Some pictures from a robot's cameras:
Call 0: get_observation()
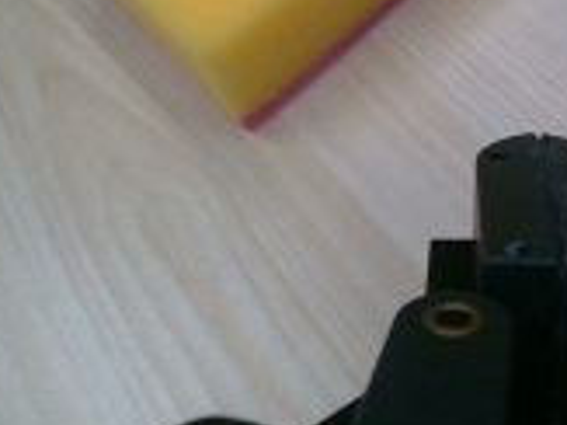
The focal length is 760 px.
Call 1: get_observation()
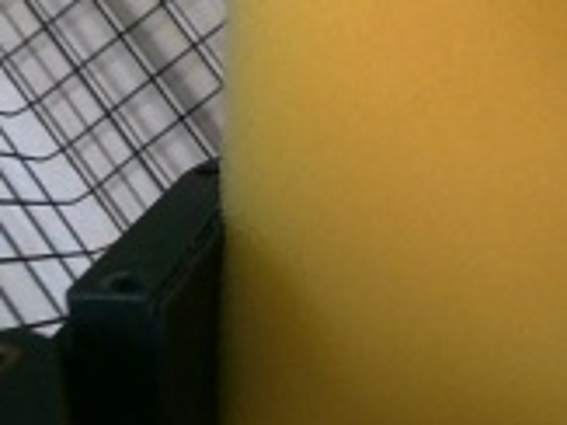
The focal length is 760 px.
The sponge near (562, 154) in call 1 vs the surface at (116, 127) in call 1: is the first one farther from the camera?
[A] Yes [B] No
[B] No
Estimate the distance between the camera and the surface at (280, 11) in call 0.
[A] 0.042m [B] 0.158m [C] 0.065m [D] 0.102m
[B] 0.158m
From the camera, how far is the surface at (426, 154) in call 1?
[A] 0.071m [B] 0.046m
[A] 0.071m
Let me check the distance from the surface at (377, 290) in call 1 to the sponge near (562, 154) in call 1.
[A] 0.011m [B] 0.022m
[B] 0.022m
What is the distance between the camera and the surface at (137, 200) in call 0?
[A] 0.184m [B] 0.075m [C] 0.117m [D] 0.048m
[A] 0.184m
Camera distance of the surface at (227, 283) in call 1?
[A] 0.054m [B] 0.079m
[B] 0.079m
